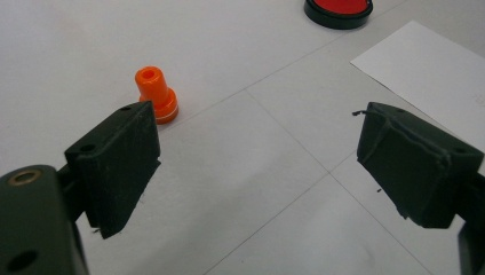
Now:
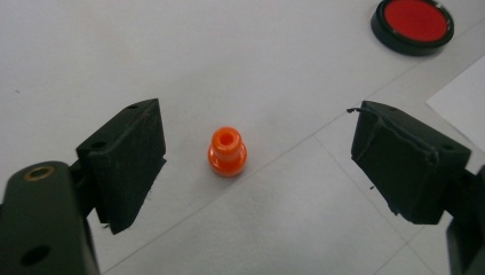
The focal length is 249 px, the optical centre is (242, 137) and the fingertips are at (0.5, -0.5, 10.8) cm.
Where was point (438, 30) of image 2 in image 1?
[359, 6]
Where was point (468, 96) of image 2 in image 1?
[389, 57]
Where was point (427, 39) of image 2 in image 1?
[350, 12]
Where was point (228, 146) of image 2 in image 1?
[149, 78]
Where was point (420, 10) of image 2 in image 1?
out of view
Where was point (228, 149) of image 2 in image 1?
[150, 81]
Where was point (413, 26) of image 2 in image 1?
[338, 4]
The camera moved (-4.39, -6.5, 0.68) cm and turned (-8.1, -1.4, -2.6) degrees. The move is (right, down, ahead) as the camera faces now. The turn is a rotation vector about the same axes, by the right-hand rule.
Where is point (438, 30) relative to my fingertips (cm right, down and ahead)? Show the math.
Same point in image 1: (359, 6)
Lens distortion: small
With the camera's turn undone = (359, 6) rotated by (8.1, 1.4, 2.6) degrees = (385, -39)
Parallax in y = -39 − 30 = -69 px
Pixels from centre = -39 − 137 = -176 px
Depth = (focal length × move down − pixels from centre × move ahead) / parallax = (249 × (-6.5) − (-176) × 0.68) / (-69) = (-1618.5 − (-119.68)) / (-69) = -1498.82 / (-69) = 21.7 cm
Right of the camera ≈ 17.3 cm
Down from the camera ≈ -9.4 cm
Offset = (right, down, depth) − fingertips = (17.3, -9.4, 21.7) − (0.5, -0.5, 10.8) = (16.8, -8.9, 10.9) cm
Between the fingers? no
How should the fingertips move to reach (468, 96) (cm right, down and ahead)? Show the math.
Same point in image 1: (389, 57)
Lens distortion: small
With the camera's turn undone = (389, 57) rotated by (8.1, 1.4, 2.6) degrees = (411, 22)
Parallax in y = 22 − 96 = -74 px
Pixels from centre = 22 − 137 = -115 px
Depth = (focal length × move down − pixels from centre × move ahead) / parallax = (249 × (-6.5) − (-115) × 0.68) / (-74) = (-1618.5 − (-78.2)) / (-74) = -1540.3 / (-74) = 20.8 cm
Right of the camera ≈ 19.1 cm
Down from the camera ≈ -3.4 cm
Offset = (right, down, depth) − fingertips = (19.1, -3.4, 20.8) − (0.5, -0.5, 10.8) = (18.6, -2.9, 10.0) cm
Between the fingers? no
